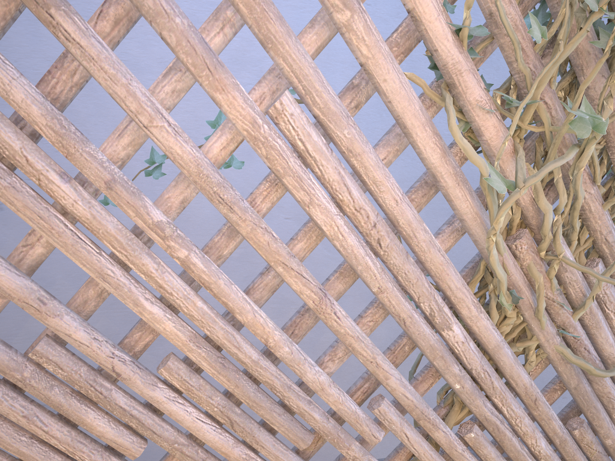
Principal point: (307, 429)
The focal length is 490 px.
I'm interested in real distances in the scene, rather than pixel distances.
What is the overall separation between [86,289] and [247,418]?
26 centimetres

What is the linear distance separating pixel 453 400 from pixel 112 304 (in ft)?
5.17

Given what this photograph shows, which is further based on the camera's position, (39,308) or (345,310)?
(345,310)

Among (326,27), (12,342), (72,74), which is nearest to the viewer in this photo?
(72,74)

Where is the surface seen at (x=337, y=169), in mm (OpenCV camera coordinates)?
(36, -314, 598)

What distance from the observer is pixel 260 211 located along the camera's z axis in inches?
25.5

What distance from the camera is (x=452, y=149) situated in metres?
0.70

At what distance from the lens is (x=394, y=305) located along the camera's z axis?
2.29ft

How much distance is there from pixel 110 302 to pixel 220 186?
5.17 ft

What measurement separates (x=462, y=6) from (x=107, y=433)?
6.90 ft

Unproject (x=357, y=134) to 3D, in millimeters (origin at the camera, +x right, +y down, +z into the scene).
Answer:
(59, -352, 591)

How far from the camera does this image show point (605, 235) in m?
0.76

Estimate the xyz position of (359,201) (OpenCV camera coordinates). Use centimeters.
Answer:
(7, -29, 62)

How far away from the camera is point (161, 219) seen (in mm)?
563

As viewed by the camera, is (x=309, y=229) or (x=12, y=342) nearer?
(x=309, y=229)

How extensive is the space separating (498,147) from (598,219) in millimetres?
216

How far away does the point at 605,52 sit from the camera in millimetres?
556

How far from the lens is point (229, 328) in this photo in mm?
638

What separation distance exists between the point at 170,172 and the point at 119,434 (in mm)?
1540

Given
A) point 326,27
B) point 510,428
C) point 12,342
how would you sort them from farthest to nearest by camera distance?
1. point 12,342
2. point 510,428
3. point 326,27

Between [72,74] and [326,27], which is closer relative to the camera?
[72,74]

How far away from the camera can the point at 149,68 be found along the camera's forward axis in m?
1.69

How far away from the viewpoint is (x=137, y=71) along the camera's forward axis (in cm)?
168
